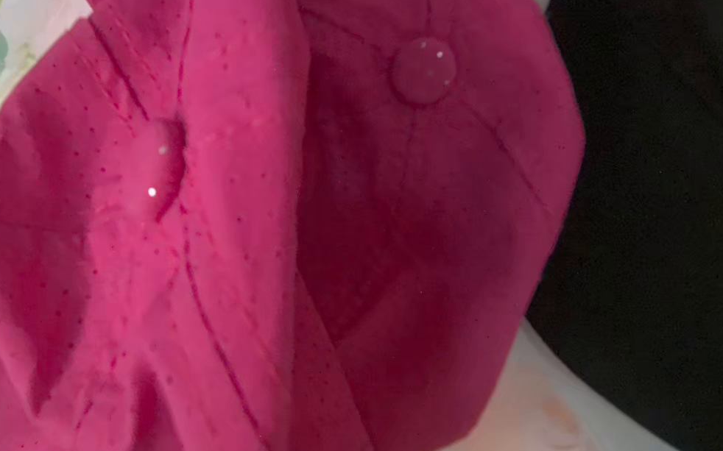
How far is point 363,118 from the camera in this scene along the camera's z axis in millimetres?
134

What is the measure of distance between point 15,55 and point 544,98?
0.23 meters

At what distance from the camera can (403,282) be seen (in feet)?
0.45

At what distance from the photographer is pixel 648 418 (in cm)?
16.0

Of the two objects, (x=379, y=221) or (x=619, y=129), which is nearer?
(x=379, y=221)

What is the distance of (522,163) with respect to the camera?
14.1 centimetres

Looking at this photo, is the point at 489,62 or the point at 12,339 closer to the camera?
the point at 12,339

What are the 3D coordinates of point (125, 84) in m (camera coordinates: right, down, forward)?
(-0.061, -0.034, 0.117)

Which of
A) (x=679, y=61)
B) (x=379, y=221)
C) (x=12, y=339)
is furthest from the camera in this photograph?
(x=679, y=61)

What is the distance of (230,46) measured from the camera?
0.271ft

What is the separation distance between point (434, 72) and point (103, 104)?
87 mm

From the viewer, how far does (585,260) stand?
0.541 ft

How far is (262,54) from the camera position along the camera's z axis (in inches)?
3.20

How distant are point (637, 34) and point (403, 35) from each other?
0.238 ft

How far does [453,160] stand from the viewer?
0.14 metres

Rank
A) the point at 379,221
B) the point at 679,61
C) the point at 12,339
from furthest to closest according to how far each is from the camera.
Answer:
the point at 679,61 → the point at 379,221 → the point at 12,339

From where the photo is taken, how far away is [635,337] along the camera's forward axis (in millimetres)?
159

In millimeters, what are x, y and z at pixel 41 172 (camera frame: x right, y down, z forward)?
(-81, -12, 111)

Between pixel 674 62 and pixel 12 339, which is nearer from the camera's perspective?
pixel 12 339

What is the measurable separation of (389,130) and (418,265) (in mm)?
34

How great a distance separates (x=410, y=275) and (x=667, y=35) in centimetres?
9.5

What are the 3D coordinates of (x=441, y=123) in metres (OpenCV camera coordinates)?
(0.019, -0.025, 0.138)

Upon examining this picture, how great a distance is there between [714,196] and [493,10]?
3.00 inches
